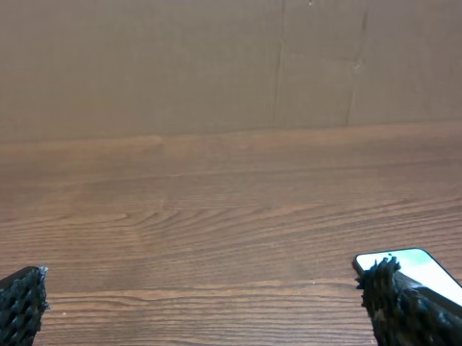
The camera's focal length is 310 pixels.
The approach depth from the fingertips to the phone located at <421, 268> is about 15.3 cm.
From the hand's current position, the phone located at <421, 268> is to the right.
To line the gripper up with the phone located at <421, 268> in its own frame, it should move 21.2 cm right and 13.6 cm down.
